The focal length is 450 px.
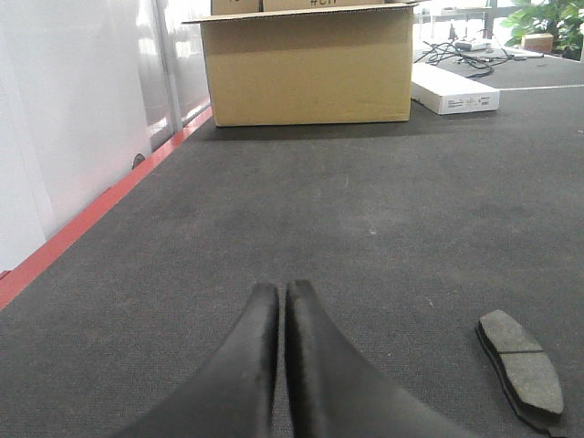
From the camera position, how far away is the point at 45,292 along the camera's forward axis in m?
0.468

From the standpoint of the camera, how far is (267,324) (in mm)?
93

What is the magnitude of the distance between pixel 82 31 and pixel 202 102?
2.113 ft

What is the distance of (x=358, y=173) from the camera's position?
72.4cm

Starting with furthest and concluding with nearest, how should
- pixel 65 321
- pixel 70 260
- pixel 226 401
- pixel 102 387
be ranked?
pixel 70 260, pixel 65 321, pixel 102 387, pixel 226 401

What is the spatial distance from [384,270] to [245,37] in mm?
715

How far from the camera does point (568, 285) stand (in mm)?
417

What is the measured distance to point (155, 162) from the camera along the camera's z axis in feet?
2.840

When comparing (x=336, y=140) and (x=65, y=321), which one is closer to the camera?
(x=65, y=321)

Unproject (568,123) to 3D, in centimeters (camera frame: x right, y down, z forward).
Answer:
(59.2, -15.8, 92.9)

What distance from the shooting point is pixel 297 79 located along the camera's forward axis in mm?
1021

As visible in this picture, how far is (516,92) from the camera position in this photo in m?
1.253

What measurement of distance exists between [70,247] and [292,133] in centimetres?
55.9

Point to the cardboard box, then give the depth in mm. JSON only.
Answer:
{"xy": [308, 62], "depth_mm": 1002}

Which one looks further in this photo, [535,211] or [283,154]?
[283,154]

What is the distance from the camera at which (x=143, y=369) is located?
14.03 inches

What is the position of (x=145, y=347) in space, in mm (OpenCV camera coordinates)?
(-112, 123, 379)

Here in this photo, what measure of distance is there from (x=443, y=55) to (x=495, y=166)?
160.4 cm
